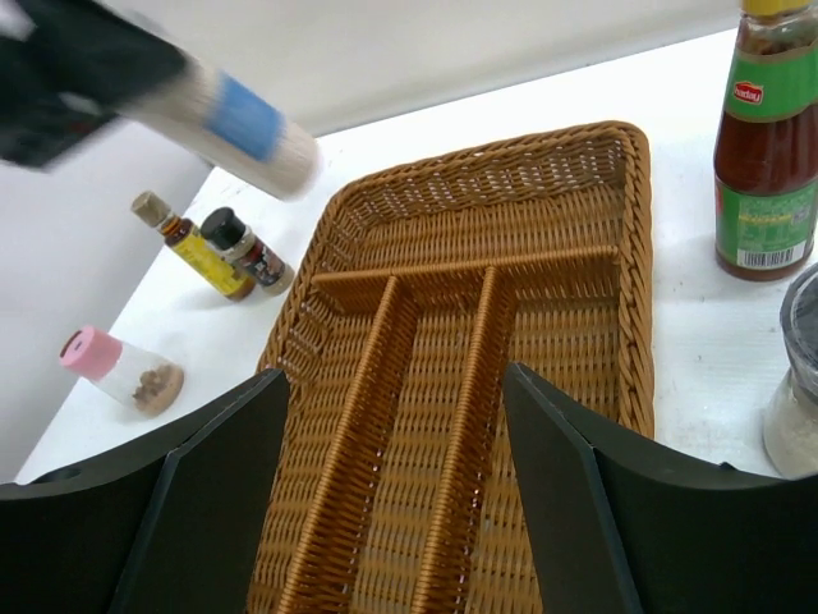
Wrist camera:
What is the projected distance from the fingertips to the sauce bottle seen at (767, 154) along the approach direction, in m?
Approximately 0.138 m.
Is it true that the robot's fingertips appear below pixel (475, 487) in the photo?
No.
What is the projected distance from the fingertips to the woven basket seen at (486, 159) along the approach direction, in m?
Approximately 0.294 m.
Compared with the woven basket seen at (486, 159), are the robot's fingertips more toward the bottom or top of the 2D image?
Bottom.
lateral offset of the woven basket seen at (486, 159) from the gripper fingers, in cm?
Right 7.1 cm.
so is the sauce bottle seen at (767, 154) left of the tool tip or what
No.
